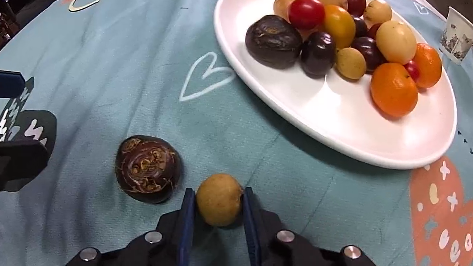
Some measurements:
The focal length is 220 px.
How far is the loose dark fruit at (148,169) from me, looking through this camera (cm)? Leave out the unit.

12.2

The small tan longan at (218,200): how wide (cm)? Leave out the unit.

2.4

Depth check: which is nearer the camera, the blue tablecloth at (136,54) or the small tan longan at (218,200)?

small tan longan

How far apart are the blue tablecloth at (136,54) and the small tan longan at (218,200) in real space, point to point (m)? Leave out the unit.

0.156

